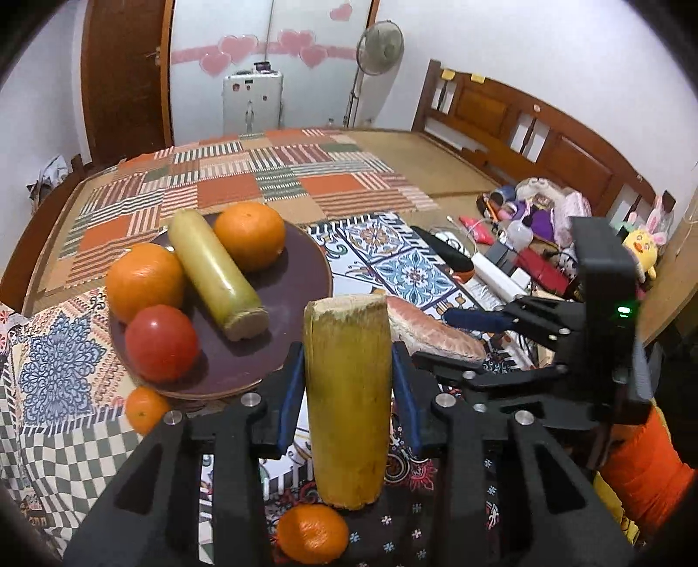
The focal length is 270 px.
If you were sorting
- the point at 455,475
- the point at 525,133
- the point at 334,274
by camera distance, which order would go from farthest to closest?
the point at 525,133 > the point at 334,274 > the point at 455,475

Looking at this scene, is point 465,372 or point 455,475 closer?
point 455,475

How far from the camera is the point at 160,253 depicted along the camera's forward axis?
158mm

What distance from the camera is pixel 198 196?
0.640 metres

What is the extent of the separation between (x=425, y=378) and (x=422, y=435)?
0.089 feet

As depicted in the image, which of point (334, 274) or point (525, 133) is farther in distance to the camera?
point (525, 133)

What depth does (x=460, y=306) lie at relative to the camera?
0.245 metres

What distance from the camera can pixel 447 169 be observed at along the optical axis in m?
1.082

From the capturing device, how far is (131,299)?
0.134 metres

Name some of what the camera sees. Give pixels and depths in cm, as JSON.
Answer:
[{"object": "patterned cloth", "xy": [393, 249], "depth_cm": 29.1}, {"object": "red tomato", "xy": [162, 343], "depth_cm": 12.1}, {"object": "small mandarin", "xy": [146, 409], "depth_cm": 11.2}, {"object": "dark plate", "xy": [301, 279], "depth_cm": 22.1}]

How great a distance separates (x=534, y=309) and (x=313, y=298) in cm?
18.2

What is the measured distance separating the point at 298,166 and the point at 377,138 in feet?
2.024

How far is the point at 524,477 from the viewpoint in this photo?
4.2 cm

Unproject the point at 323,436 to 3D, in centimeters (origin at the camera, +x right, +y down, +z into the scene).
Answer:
(-1.1, 6.6, 10.0)

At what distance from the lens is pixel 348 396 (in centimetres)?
9.6

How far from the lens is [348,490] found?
97 mm

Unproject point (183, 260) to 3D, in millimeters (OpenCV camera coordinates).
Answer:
(-121, -15, 169)

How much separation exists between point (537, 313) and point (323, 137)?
3.888 ft
